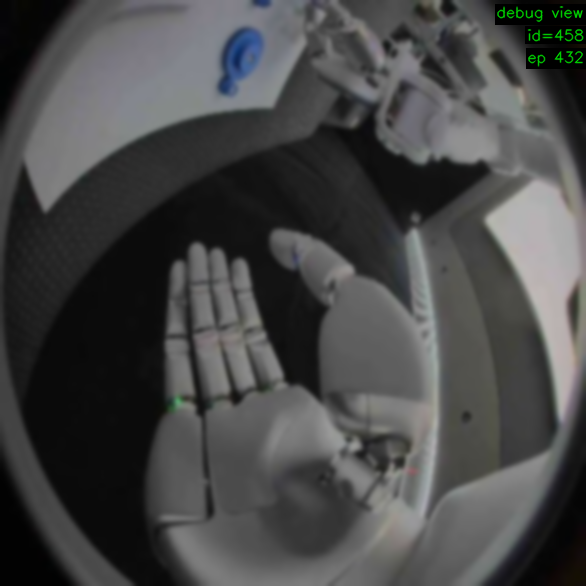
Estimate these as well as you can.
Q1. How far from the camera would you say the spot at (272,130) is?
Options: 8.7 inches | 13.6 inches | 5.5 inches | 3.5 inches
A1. 13.6 inches

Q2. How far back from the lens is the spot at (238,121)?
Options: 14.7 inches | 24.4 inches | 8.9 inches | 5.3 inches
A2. 8.9 inches

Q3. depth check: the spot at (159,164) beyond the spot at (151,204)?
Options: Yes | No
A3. No

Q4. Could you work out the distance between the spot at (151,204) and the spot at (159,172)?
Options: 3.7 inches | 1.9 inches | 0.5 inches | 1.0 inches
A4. 1.9 inches

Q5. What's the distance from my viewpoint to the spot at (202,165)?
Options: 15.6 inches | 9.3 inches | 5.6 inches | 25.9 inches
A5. 9.3 inches

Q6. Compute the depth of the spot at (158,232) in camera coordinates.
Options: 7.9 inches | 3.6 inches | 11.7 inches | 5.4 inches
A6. 7.9 inches

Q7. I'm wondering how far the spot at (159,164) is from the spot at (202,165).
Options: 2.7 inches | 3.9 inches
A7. 3.9 inches

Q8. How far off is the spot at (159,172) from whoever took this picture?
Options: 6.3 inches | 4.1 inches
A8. 6.3 inches

